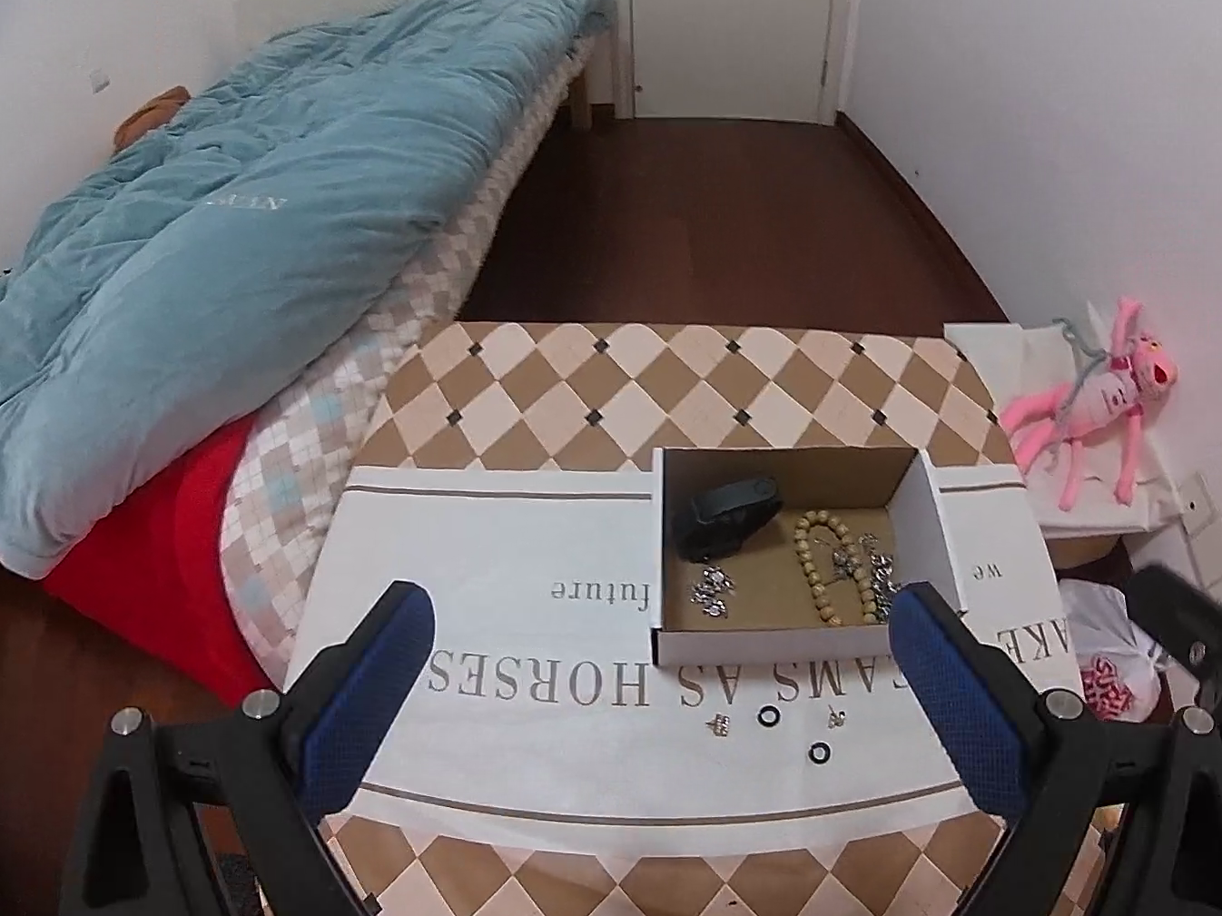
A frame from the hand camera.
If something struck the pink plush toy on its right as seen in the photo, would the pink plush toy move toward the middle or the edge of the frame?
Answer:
the middle
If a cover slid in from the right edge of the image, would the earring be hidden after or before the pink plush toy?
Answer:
after
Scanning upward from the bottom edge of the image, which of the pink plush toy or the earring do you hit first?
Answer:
the earring
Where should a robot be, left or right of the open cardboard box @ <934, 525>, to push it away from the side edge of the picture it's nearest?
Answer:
right
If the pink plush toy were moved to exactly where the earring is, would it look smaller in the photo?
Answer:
no
